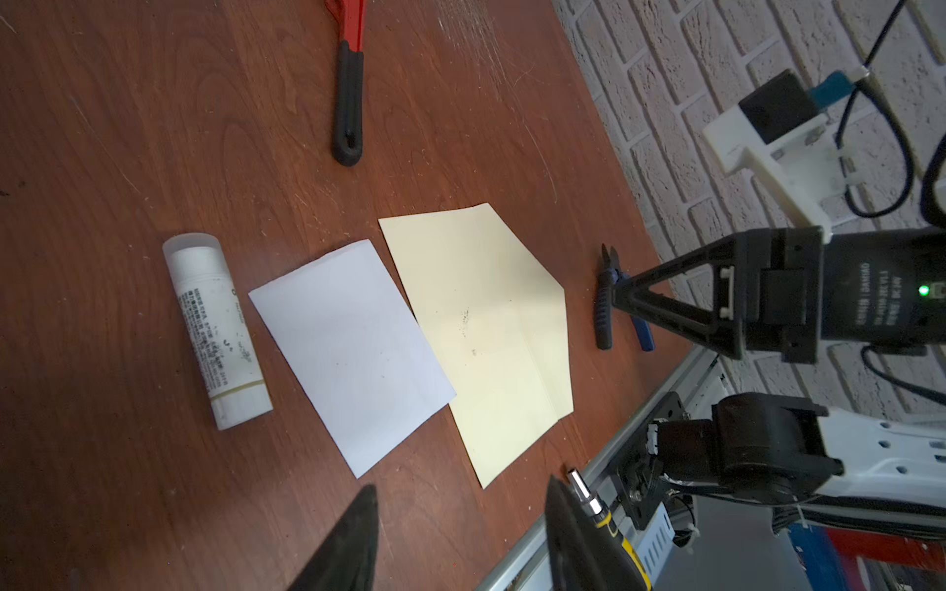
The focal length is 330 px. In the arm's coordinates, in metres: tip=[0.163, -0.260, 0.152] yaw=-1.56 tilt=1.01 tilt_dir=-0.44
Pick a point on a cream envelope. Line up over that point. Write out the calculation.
Cream envelope: at (481, 328)
Where the gripper would land: (326, 478)
Gap right in the picture ≈ 0.120 m
Gap up in the picture ≈ 0.113 m
Picture right, in the arm's axes = (cos(yaw), sin(yaw)) = (cos(-1.56), sin(-1.56)) = (0.011, -1.000)
Picture up, in the arm's axes = (-sin(yaw), cos(yaw)) = (1.000, 0.011)
Move = gap right × picture right + gap up × picture up = 0.120 × (0.011, -1.000) + 0.113 × (1.000, 0.011) = (0.114, -0.119) m
Target = tip + move = (0.163, -0.260) + (0.114, -0.119) = (0.277, -0.379) m
Distance to move = √(0.114² + (-0.119)²) = 0.165 m
Lined up to begin with (within 0.02 m)? 0.165 ≥ 0.02, so no
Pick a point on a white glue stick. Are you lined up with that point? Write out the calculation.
White glue stick: at (217, 328)
Where the gripper would land: (326, 478)
Gap right in the picture ≈ -0.071 m
Gap up in the picture ≈ 0.069 m
Picture right, in the arm's axes = (cos(yaw), sin(yaw)) = (cos(-1.56), sin(-1.56)) = (0.011, -1.000)
Picture up, in the arm's axes = (-sin(yaw), cos(yaw)) = (1.000, 0.011)
Move = gap right × picture right + gap up × picture up = -0.071 × (0.011, -1.000) + 0.069 × (1.000, 0.011) = (0.068, 0.072) m
Target = tip + move = (0.163, -0.260) + (0.068, 0.072) = (0.231, -0.188) m
Distance to move = √(0.068² + 0.072²) = 0.099 m
Lined up (within 0.02 m)? 0.099 ≥ 0.02, so no
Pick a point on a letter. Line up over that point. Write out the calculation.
Letter: at (353, 348)
Where the gripper would land: (326, 478)
Gap right in the picture ≈ 0.006 m
Gap up in the picture ≈ 0.076 m
Picture right, in the arm's axes = (cos(yaw), sin(yaw)) = (cos(-1.56), sin(-1.56)) = (0.011, -1.000)
Picture up, in the arm's axes = (-sin(yaw), cos(yaw)) = (1.000, 0.011)
Move = gap right × picture right + gap up × picture up = 0.006 × (0.011, -1.000) + 0.076 × (1.000, 0.011) = (0.076, -0.005) m
Target = tip + move = (0.163, -0.260) + (0.076, -0.005) = (0.239, -0.265) m
Distance to move = √(0.076² + (-0.005)²) = 0.076 m
Lined up to begin with (within 0.02 m)? 0.076 ≥ 0.02, so no
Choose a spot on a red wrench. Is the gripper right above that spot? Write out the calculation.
Red wrench: at (347, 77)
Where the gripper would land: (326, 478)
Gap right in the picture ≈ -0.032 m, ignoring height (the point only appears right of the landing spot because of the viewpoint)
Gap up in the picture ≈ 0.289 m
Picture right, in the arm's axes = (cos(yaw), sin(yaw)) = (cos(-1.56), sin(-1.56)) = (0.011, -1.000)
Picture up, in the arm's axes = (-sin(yaw), cos(yaw)) = (1.000, 0.011)
Move = gap right × picture right + gap up × picture up = -0.032 × (0.011, -1.000) + 0.289 × (1.000, 0.011) = (0.289, 0.035) m
Target = tip + move = (0.163, -0.260) + (0.289, 0.035) = (0.452, -0.225) m
Distance to move = √(0.289² + 0.035²) = 0.291 m
Lined up (within 0.02 m)? 0.291 ≥ 0.02, so no
